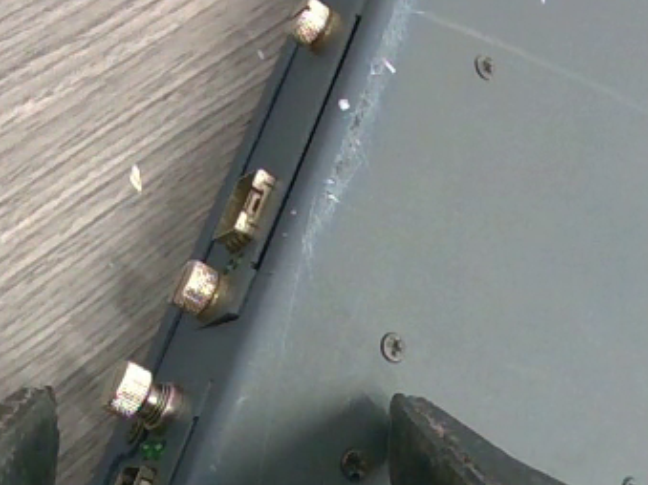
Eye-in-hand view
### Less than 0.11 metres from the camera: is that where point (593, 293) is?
no

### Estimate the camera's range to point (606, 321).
0.191 metres

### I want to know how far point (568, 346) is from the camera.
0.183 metres

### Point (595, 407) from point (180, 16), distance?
0.130 metres

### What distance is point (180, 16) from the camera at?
0.198 metres

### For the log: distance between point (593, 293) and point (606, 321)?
0.007 metres

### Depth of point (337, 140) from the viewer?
0.161 metres

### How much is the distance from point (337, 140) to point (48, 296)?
0.066 metres

